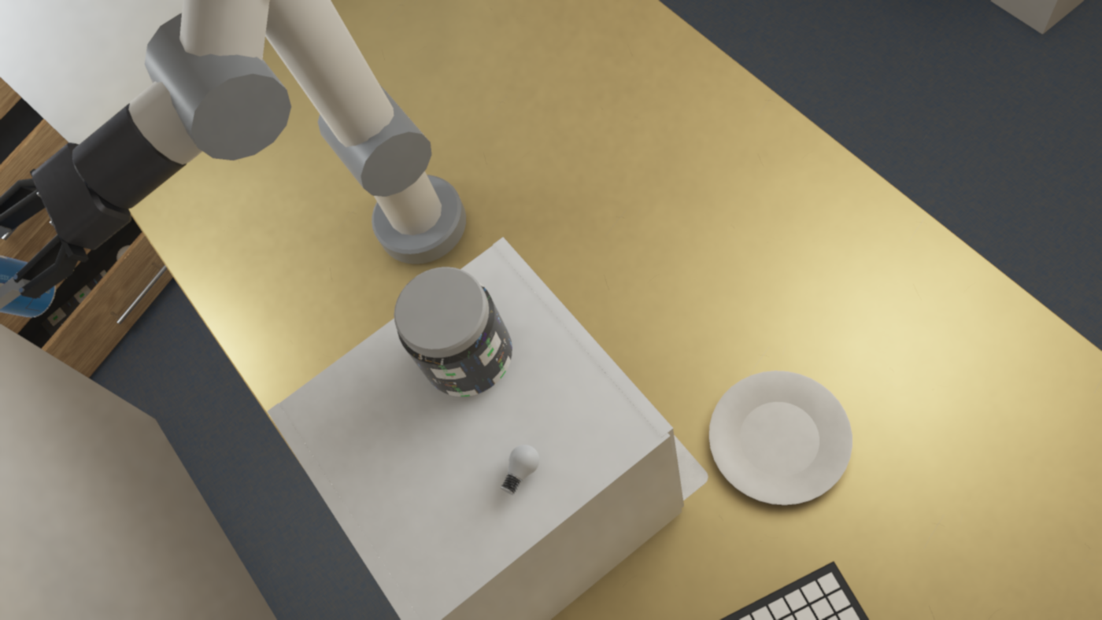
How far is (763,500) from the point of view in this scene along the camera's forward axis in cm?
101.8

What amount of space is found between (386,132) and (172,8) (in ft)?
1.745

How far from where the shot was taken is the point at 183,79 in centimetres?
80.2

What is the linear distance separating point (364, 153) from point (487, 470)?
0.403 m

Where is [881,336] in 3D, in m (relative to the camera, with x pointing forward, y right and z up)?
(1.091, 0.380, -0.030)

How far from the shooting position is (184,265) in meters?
1.293

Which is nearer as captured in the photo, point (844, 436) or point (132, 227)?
point (844, 436)

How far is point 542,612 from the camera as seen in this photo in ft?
3.176

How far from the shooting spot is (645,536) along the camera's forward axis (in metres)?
1.017

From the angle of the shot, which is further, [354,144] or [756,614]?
[354,144]

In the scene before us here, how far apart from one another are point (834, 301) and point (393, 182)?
1.748 feet

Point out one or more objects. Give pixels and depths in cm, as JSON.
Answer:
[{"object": "bulb", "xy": [519, 466], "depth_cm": 78.8}]

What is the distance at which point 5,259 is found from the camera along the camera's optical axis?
2.968ft

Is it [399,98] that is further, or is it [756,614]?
[399,98]

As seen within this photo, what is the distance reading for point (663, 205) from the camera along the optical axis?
1.212 meters

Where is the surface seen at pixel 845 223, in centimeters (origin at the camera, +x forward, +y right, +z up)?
(116.0, 36.0, 10.6)

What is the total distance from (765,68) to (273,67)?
3.771 feet

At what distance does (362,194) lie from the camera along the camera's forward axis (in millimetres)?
1296
